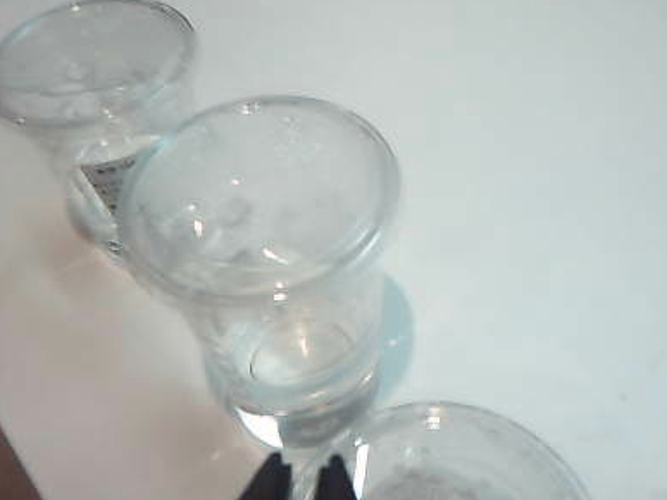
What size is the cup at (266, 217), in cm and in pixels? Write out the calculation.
Actual size ≈ 12.5 cm
Edge pixels: (194, 116), (376, 368)
Size in the image = √((376 - 194)² + (368 - 116)²) = 311 px
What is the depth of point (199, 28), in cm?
57.7
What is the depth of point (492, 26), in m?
0.557
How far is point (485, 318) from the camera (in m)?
0.393
